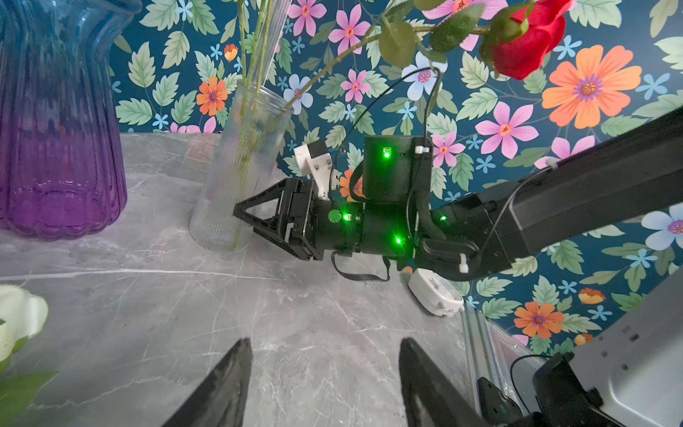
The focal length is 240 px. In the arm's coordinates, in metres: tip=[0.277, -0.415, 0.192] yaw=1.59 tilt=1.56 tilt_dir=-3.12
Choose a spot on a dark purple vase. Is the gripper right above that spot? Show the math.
Dark purple vase: pixel (62, 180)
Spot straight below the gripper: below the picture
Error right in the picture ≈ -0.225 m
Error up in the picture ≈ 0.153 m
Picture right, in the arm's axes = (cos(yaw), sin(yaw)) = (cos(1.59), sin(1.59)) = (-0.019, 1.000)
Picture up, in the arm's axes = (-sin(yaw), cos(yaw)) = (-1.000, -0.019)
Move = error right × picture right + error up × picture up = -0.225 × (-0.019, 1.000) + 0.153 × (-1.000, -0.019) = (-0.149, -0.228) m
Goal = tip + move = (0.277, -0.415) + (-0.149, -0.228) = (0.128, -0.643) m
Length of the move = √((-0.149)² + (-0.228)²) = 0.272 m
Lined up (within 0.02 m)? 0.272 ≥ 0.02, so no
